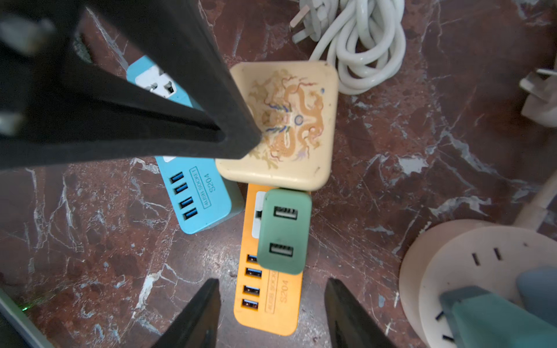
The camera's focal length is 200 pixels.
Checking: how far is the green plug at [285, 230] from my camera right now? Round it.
10 centimetres

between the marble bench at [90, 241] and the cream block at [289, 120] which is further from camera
the marble bench

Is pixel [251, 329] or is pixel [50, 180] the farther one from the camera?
pixel [50, 180]

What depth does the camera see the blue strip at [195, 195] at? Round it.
16 centimetres

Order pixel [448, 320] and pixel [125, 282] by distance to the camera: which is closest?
pixel [448, 320]

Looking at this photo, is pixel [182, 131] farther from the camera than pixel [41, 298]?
no

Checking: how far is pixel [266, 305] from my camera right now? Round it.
15 centimetres

